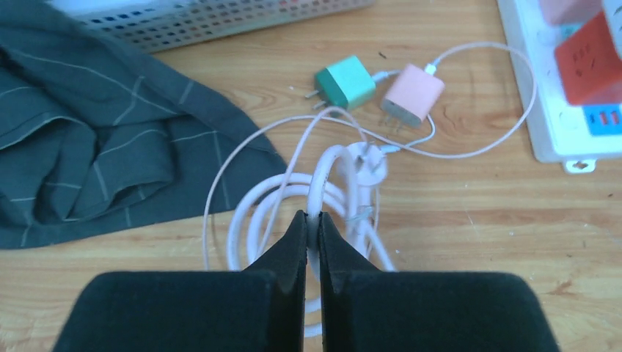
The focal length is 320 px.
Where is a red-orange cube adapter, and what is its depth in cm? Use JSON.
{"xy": [586, 54], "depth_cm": 25.5}
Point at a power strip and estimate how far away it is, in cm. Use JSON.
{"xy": [575, 132], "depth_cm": 27.1}
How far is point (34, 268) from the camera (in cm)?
26.9
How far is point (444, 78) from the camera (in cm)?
31.7
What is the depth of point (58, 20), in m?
0.198
